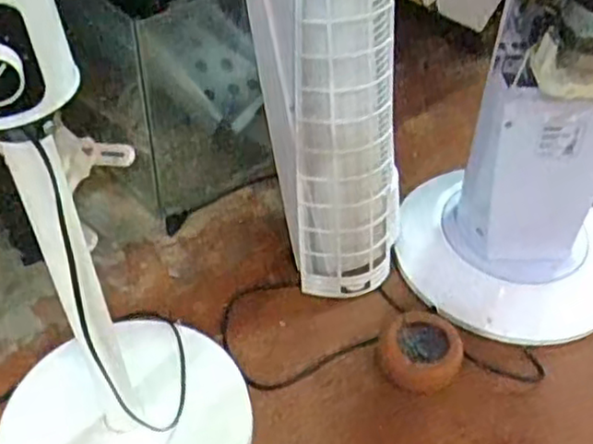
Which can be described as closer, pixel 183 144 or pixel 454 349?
pixel 454 349

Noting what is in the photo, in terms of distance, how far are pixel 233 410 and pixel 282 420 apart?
72mm

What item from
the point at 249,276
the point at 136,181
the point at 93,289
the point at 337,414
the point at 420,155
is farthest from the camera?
the point at 420,155

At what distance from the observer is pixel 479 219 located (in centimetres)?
97.9

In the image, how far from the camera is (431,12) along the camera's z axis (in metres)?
1.171

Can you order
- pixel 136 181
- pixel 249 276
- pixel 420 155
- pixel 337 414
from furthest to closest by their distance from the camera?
pixel 420 155
pixel 136 181
pixel 249 276
pixel 337 414

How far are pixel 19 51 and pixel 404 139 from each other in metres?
0.916

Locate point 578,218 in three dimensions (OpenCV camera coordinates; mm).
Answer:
(391, -4, 963)

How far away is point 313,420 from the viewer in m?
0.885

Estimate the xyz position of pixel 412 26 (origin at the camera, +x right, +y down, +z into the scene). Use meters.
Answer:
(0.199, -0.336, 1.193)

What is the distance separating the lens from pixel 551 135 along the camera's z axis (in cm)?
88.3

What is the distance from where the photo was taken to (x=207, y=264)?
1022mm

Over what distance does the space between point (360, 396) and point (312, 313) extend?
15.9 centimetres

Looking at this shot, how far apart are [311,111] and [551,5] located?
29.6 centimetres

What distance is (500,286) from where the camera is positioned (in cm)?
97.0

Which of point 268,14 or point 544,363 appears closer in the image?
point 268,14

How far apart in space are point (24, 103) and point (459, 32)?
867 mm

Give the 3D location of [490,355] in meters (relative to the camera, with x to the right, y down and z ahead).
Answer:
(0.258, 0.177, 0.926)

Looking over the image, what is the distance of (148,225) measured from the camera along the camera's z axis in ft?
3.542

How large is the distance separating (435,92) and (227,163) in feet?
1.268

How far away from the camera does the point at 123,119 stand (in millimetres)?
1165

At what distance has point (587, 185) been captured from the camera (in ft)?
3.043

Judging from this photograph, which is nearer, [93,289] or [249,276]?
[93,289]
